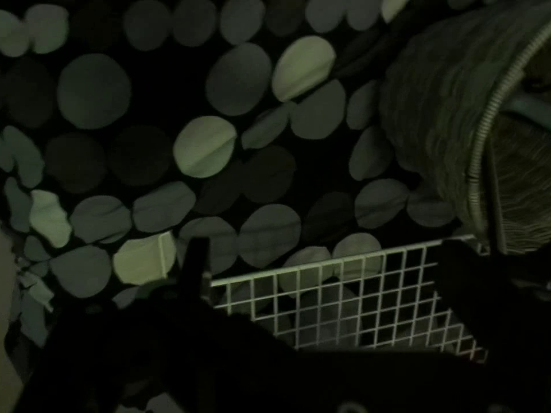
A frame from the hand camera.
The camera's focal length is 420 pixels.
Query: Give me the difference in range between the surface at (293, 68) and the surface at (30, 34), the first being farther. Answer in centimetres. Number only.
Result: 8.5
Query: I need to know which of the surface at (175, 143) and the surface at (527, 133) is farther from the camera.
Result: surface at (527, 133)
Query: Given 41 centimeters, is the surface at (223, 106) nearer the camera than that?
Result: No.
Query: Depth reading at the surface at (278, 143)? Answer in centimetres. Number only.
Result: 56.5
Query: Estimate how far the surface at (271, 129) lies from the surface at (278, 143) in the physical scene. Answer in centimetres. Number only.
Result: 2.2
